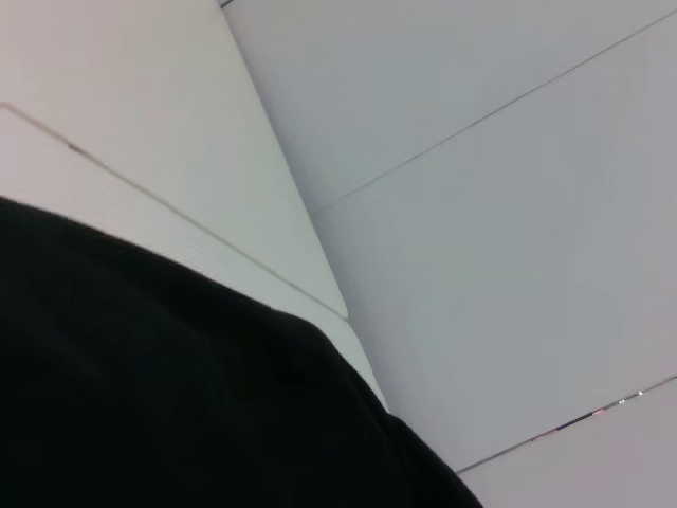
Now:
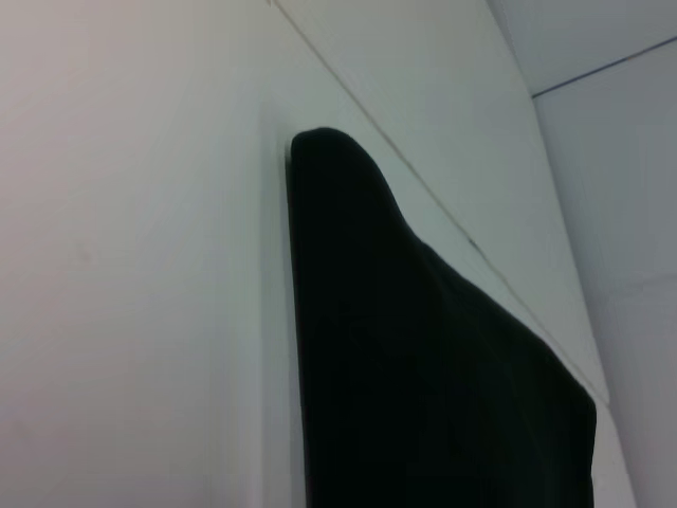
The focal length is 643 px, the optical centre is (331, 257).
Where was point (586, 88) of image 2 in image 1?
out of view
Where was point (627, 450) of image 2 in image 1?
[373, 354]
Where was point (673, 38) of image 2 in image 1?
out of view
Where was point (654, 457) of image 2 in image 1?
[399, 354]
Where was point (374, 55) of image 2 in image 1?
out of view
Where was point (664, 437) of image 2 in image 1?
[405, 331]
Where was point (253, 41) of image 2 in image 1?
out of view
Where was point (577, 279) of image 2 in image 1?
[295, 189]
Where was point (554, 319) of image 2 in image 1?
[252, 231]
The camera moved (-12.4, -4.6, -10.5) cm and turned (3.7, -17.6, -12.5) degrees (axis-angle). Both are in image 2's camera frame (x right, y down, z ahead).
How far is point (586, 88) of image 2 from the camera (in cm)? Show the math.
In image 1: out of view, so can't triangulate
Depth by eye: about 103.6 cm
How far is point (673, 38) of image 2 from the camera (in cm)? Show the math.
In image 1: out of view, so can't triangulate
Depth by eye: about 98.1 cm
